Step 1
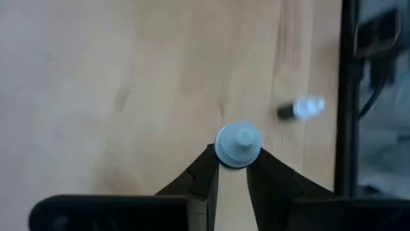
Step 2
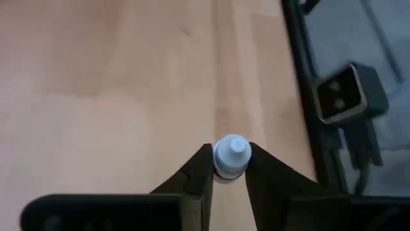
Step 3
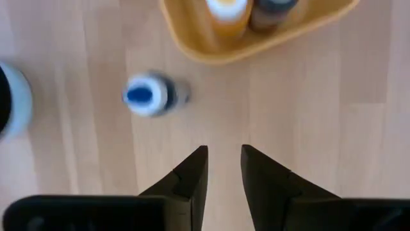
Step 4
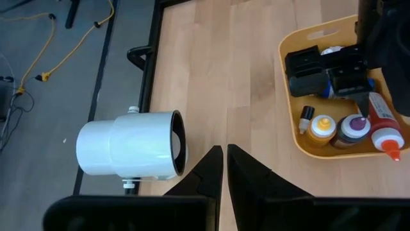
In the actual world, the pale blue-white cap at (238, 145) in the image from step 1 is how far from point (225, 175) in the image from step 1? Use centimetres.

11.8 cm.

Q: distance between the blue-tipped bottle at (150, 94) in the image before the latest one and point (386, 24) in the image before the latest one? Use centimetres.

24.1 cm.

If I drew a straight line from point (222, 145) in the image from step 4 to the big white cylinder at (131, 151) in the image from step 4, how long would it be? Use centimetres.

17.6 cm.

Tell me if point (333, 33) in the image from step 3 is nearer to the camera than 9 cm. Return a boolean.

False

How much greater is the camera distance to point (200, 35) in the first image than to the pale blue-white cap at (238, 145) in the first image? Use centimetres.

12.3 cm.

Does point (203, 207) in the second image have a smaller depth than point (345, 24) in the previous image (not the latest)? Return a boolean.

True

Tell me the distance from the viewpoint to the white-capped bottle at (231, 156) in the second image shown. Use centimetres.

8.6 cm.

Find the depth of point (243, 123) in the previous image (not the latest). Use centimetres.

23.5 cm.

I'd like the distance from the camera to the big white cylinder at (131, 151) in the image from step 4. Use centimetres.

29.6 cm.

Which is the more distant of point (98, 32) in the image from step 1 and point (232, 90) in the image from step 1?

Point (232, 90) in the image from step 1.

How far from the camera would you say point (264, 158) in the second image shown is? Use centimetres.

8.5 cm.

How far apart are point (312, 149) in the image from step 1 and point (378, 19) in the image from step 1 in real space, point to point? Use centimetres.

16.4 cm.

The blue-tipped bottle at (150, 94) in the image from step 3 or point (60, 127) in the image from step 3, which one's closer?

The blue-tipped bottle at (150, 94) in the image from step 3.

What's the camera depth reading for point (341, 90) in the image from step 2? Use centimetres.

17.7 cm.

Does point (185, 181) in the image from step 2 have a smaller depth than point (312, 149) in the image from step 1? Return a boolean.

True

